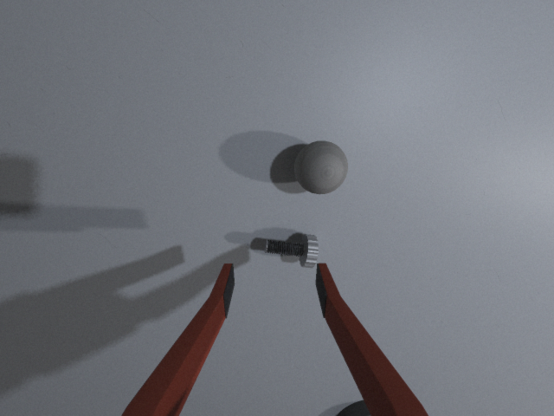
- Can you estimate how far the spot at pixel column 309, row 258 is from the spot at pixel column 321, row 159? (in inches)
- 3 inches
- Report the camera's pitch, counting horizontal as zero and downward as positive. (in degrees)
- 70 deg
